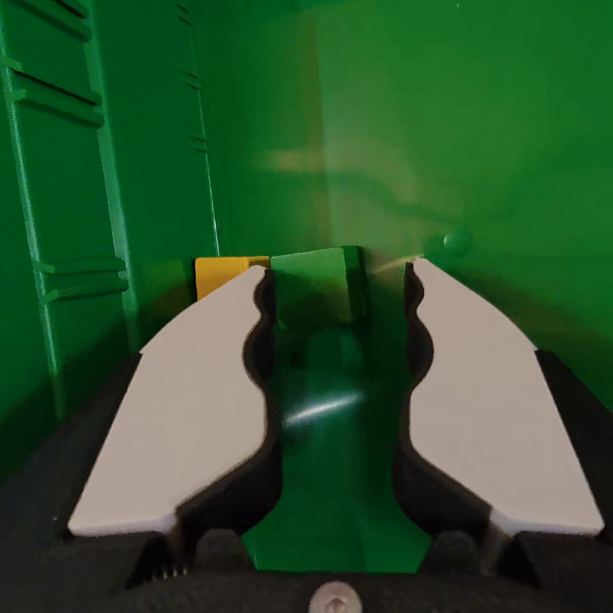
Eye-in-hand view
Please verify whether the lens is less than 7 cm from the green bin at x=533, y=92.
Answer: Nope
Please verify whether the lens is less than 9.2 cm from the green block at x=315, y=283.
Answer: Nope
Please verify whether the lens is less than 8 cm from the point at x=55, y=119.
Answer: Nope
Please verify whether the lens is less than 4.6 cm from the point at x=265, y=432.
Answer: Nope
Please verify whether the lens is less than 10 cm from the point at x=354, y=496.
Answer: Nope
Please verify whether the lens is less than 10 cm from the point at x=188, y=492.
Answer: Yep
